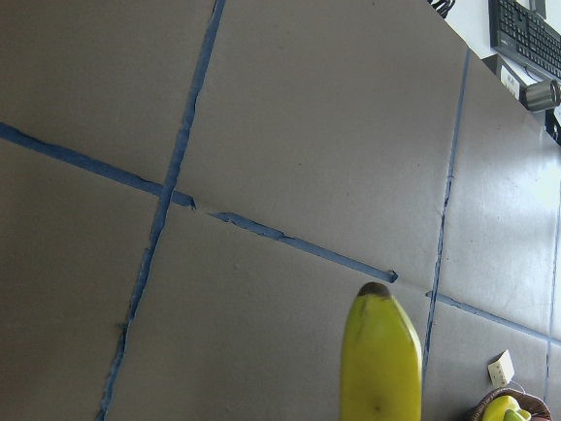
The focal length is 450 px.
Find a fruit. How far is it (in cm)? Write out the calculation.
Location: (380, 354)
Edge pixels: (341, 374), (420, 375)
Size in the image = √((420 − 341)² + (375 − 374)²) = 79 px
Physical size ≈ 3.0 cm
Distance = focal length × physical size / size in the image = 450 × 3.0 / 79 = 17.1 cm
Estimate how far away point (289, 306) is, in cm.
45.0
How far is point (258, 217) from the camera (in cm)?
43.0
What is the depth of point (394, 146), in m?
0.573
